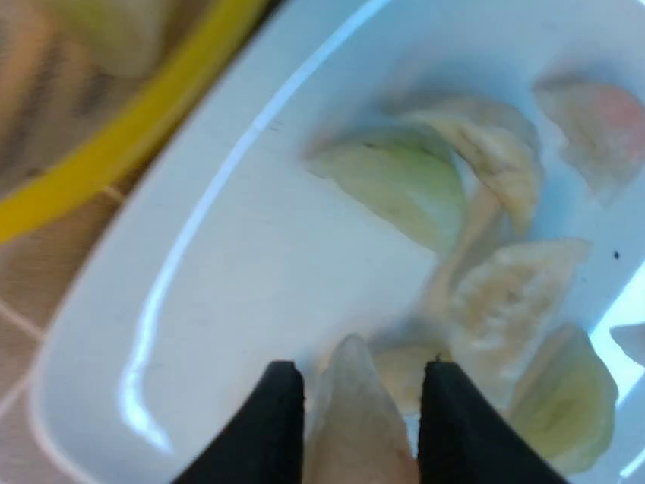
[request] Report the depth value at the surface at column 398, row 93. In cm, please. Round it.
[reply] Approx. 22 centimetres
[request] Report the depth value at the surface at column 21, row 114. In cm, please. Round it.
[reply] Approx. 20 centimetres
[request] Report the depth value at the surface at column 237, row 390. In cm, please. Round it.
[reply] Approx. 22 centimetres
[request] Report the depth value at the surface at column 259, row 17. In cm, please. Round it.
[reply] Approx. 21 centimetres
